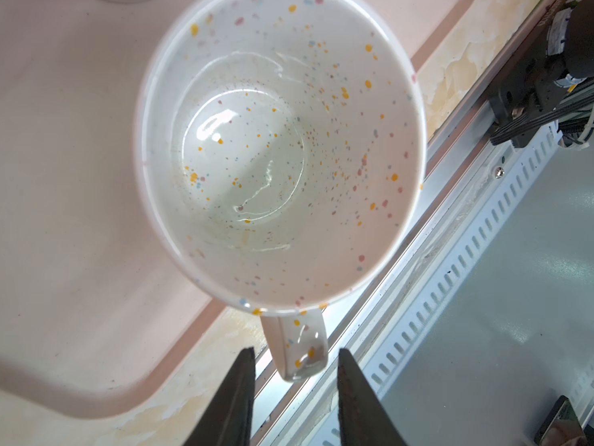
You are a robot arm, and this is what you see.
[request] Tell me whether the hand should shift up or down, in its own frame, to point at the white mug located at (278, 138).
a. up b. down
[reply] a
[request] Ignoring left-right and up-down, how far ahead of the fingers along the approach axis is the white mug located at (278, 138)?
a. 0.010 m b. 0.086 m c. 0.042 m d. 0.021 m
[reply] b
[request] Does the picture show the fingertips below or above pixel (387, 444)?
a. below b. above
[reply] b
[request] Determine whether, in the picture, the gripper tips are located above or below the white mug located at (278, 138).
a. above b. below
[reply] b
